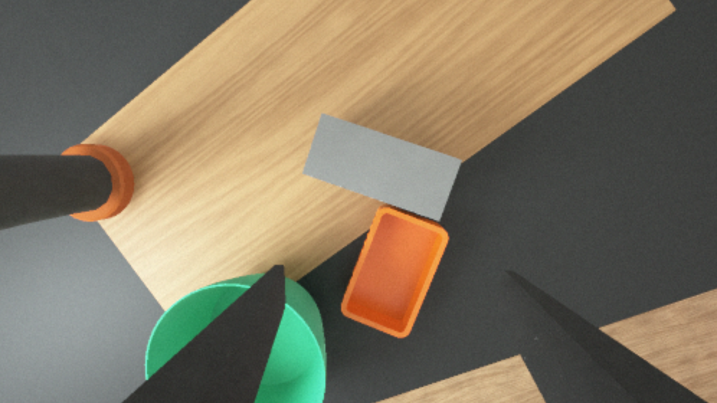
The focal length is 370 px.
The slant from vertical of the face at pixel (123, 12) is 90°.
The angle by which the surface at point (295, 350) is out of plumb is 90°.
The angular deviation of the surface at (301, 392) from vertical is 12°.
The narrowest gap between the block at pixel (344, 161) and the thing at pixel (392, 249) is 0.3 in.
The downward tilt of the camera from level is 83°.
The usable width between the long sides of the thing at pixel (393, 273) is 2.6 in.
